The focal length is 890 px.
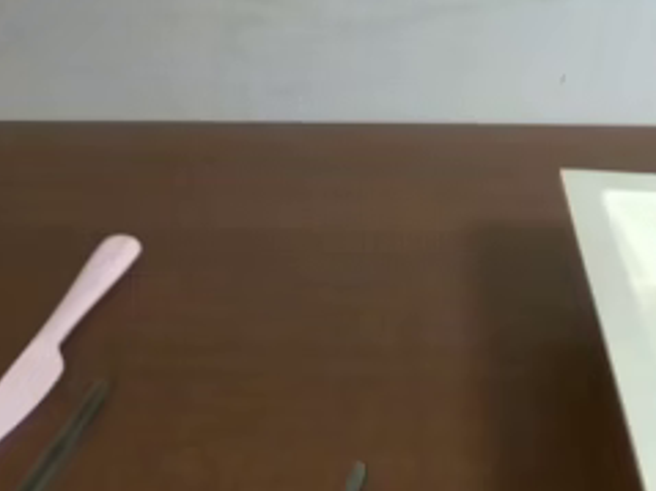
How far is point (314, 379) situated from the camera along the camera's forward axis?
1.251 ft

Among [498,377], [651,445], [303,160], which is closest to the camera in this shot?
[651,445]

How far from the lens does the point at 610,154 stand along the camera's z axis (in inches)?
22.72

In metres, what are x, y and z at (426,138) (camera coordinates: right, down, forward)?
(0.066, -0.072, 0.599)

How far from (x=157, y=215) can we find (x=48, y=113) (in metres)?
0.17

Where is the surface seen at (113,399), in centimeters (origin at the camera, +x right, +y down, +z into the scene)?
(-8.9, 6.4, 37.0)

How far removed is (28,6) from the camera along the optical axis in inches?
22.82

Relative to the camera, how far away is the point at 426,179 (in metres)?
0.55

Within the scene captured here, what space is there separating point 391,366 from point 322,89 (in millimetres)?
272

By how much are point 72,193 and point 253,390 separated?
21.6cm

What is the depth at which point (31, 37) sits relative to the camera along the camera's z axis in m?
0.59

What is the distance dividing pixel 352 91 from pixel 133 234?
199mm

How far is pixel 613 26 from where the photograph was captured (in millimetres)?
584

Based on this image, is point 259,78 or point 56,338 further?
point 259,78

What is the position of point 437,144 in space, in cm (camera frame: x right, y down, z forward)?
(7.2, -6.7, 59.0)

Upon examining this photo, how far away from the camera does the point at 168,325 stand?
0.41 m

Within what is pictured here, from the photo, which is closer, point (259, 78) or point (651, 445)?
point (651, 445)

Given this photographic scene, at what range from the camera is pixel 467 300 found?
43.3 cm

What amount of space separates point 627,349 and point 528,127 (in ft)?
1.04

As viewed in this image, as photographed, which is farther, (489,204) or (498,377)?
(489,204)

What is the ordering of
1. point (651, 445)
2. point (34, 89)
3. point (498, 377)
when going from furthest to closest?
point (34, 89) > point (498, 377) > point (651, 445)

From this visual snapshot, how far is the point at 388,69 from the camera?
1.970ft

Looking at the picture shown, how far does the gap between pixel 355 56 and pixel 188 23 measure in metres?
0.11
